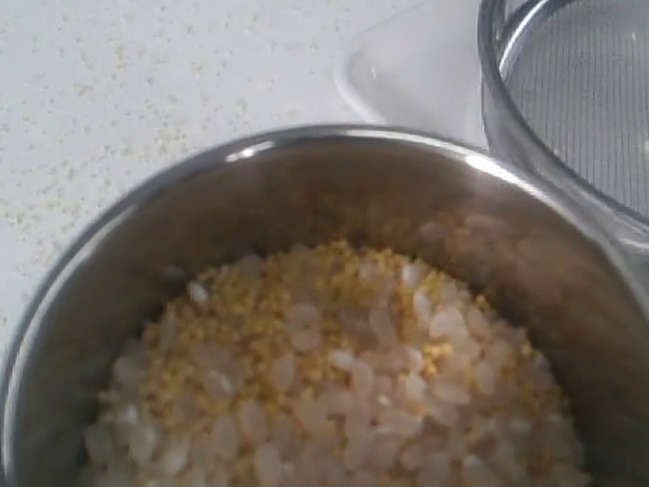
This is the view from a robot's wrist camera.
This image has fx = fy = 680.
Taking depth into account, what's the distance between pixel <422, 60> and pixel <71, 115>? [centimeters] That's roughly 16.3 centimeters.
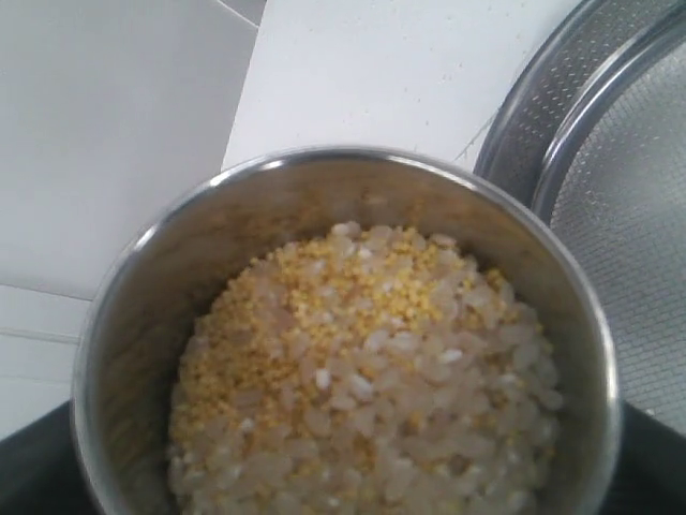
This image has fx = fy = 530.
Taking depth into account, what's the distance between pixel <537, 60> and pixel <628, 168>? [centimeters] That's roughly 6.2 centimeters.
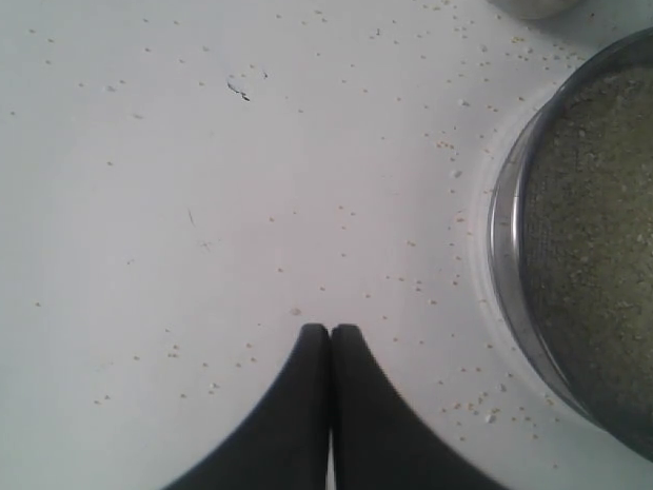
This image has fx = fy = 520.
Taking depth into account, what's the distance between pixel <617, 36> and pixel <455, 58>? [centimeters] That's roughly 9.6 centimeters.
